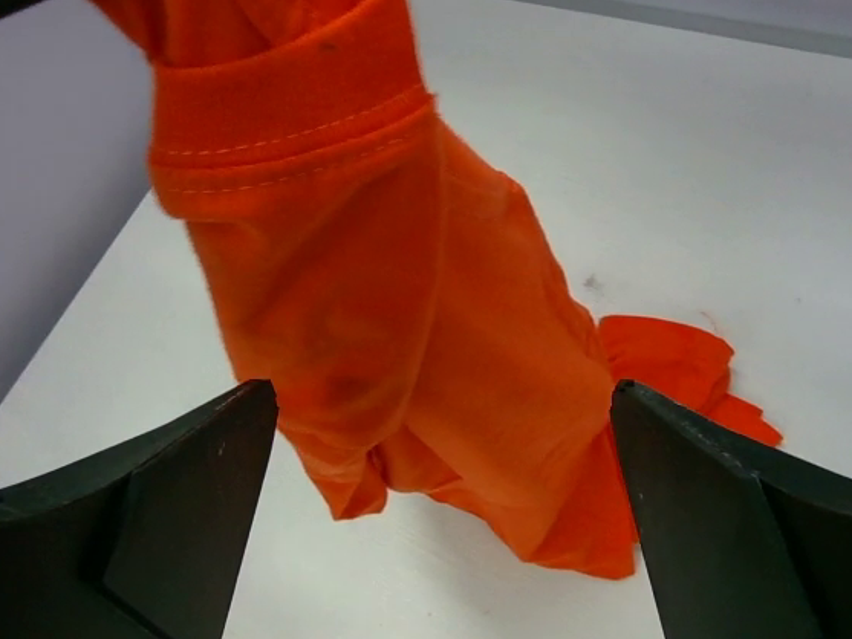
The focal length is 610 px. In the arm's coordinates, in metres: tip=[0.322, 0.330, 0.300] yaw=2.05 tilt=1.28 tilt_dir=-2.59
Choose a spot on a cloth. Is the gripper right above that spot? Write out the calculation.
Cloth: at (386, 277)
Spot straight below the gripper: (520, 469)
Offset right in the picture ≈ -0.006 m
Offset up in the picture ≈ 0.022 m
Picture right, in the arm's axes = (cos(yaw), sin(yaw)) = (cos(2.05), sin(2.05)) = (-0.461, 0.887)
Picture up, in the arm's axes = (-sin(yaw), cos(yaw)) = (-0.887, -0.461)
Move = offset right × picture right + offset up × picture up = -0.006 × (-0.461, 0.887) + 0.022 × (-0.887, -0.461) = (-0.017, -0.015) m
New position = tip + move = (0.322, 0.330) + (-0.017, -0.015) = (0.305, 0.315) m
Length of the move = √((-0.017)² + (-0.015)²) = 0.023 m
Lined up (within 0.02 m)? 0.023 ≥ 0.02, so no
